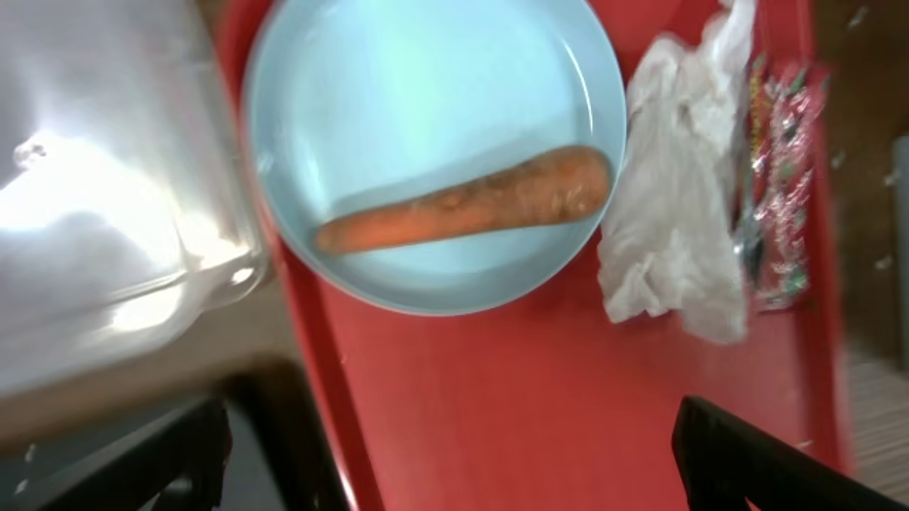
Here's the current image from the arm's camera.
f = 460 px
### Sideways distance, fingertips to the plate at x=412, y=92? I need it in cm.
left 2.2

### Gripper needs to go left or right to reach the carrot at x=550, y=190?
right

### What is the vertical displacement of the plate at x=412, y=92 from the gripper axis in the gripper frame? I need it in cm.
up 4.4

